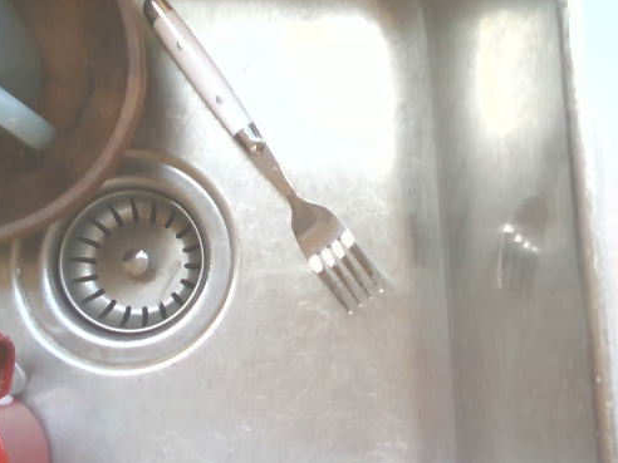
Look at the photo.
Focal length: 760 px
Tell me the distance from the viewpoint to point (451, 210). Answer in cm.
Approximately 37.0 cm

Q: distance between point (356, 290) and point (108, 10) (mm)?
Approximately 191 mm

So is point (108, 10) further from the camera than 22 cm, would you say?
Yes

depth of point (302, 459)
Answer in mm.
Approximately 394 mm

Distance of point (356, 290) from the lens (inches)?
Approximately 15.8 in

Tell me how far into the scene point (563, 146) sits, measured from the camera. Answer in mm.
Approximately 225 mm

